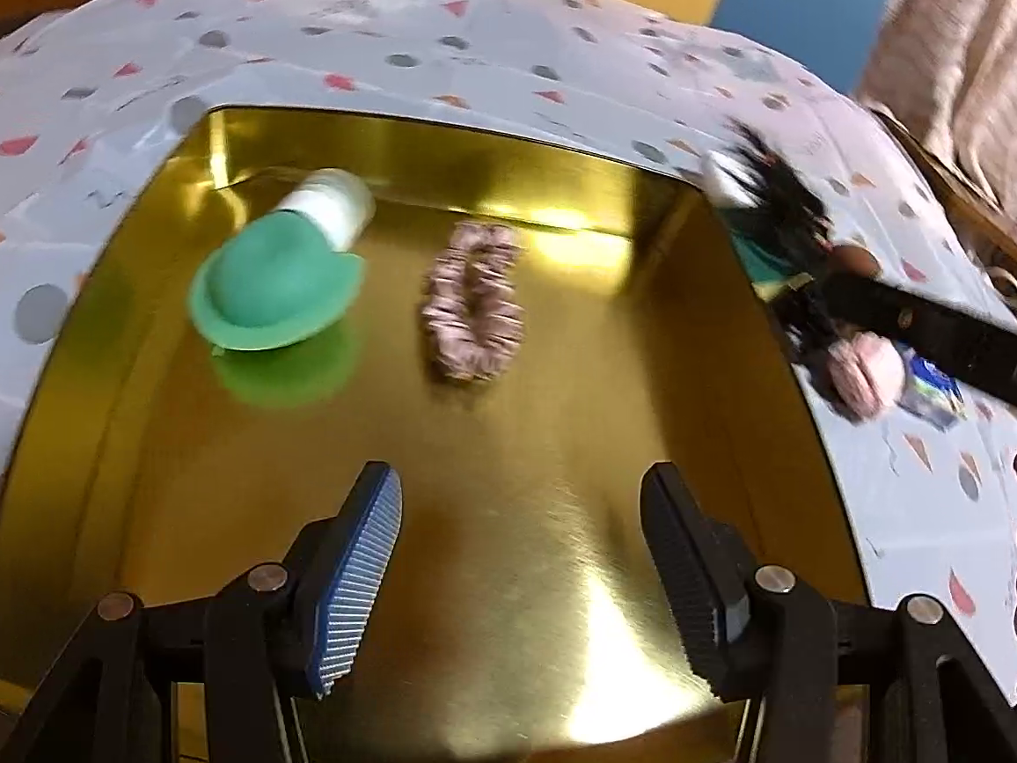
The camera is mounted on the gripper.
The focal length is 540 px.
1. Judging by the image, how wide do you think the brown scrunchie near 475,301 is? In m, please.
0.040 m
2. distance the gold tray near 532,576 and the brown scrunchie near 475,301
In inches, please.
4.5 in
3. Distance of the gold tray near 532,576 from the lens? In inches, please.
7.1 in
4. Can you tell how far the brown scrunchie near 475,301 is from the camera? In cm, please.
23.1 cm
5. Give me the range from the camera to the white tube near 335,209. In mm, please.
220 mm
